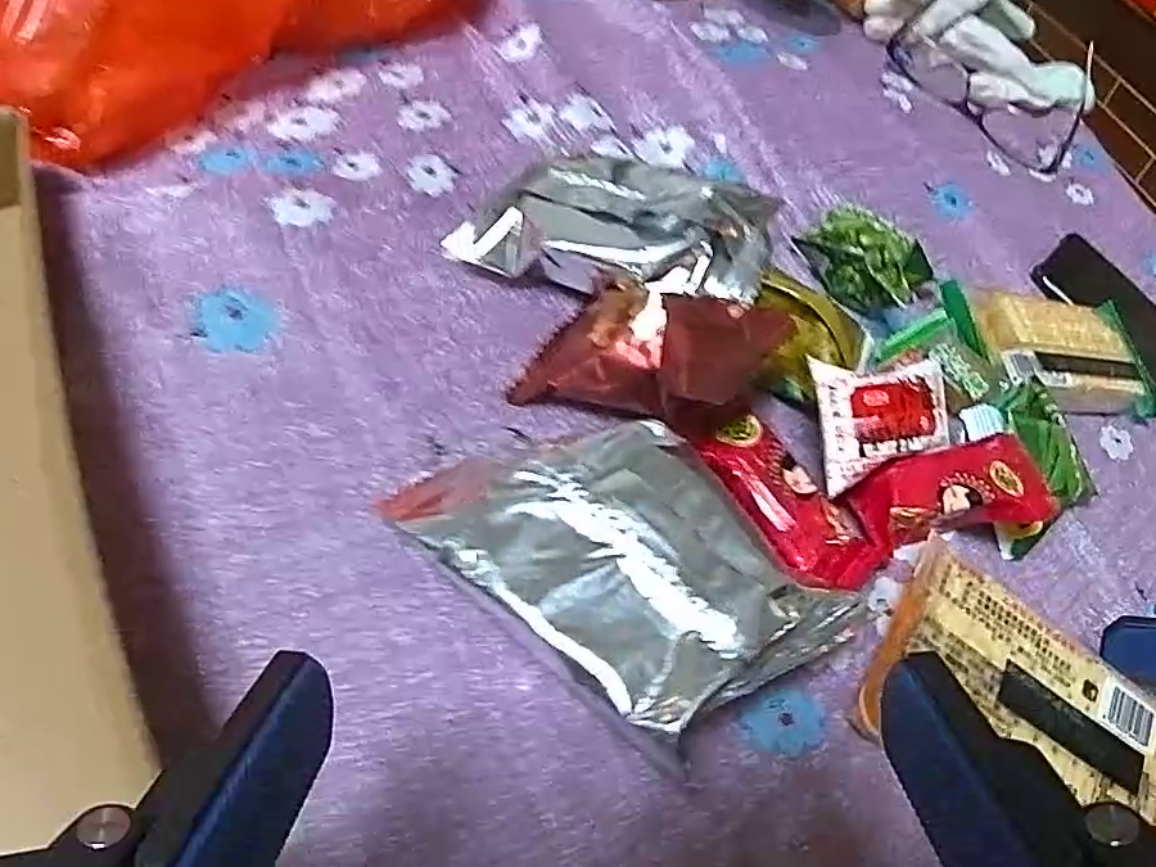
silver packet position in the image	(624, 567)
